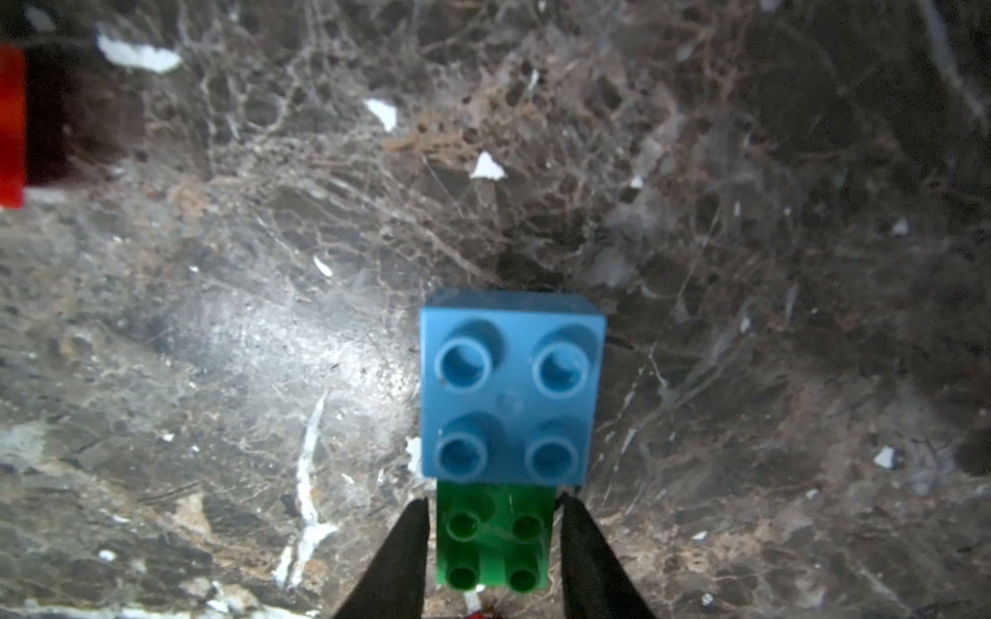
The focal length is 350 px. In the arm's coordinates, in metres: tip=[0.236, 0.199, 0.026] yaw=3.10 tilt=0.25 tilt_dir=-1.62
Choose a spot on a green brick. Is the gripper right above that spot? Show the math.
Green brick: at (514, 557)
Spot straight below the gripper: (492, 516)
Offset right in the picture ≈ 0.005 m
Offset up in the picture ≈ -0.004 m
Picture right, in the arm's axes = (cos(yaw), sin(yaw)) = (cos(3.10), sin(3.10)) = (-0.999, 0.042)
Picture up, in the arm's axes = (-sin(yaw), cos(yaw)) = (-0.042, -0.999)
Move = offset right × picture right + offset up × picture up = 0.005 × (-0.999, 0.042) + (-0.004) × (-0.042, -0.999) = (-0.005, 0.004) m
New position = tip + move = (0.236, 0.199) + (-0.005, 0.004) = (0.231, 0.203) m
Distance to move = √((-0.005)² + 0.004²) = 0.006 m
Lined up (within 0.02 m)? 0.006 < 0.02, so yes
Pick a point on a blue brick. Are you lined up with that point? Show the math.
Blue brick: at (511, 349)
Spot straight below the gripper: (492, 516)
Offset right in the picture ≈ 0.003 m
Offset up in the picture ≈ 0.052 m
Picture right, in the arm's axes = (cos(yaw), sin(yaw)) = (cos(3.10), sin(3.10)) = (-0.999, 0.042)
Picture up, in the arm's axes = (-sin(yaw), cos(yaw)) = (-0.042, -0.999)
Move = offset right × picture right + offset up × picture up = 0.003 × (-0.999, 0.042) + 0.052 × (-0.042, -0.999) = (-0.005, -0.052) m
New position = tip + move = (0.236, 0.199) + (-0.005, -0.052) = (0.231, 0.147) m
Distance to move = √((-0.005)² + (-0.052)²) = 0.052 m
Lined up (within 0.02 m)? 0.052 ≥ 0.02, so no
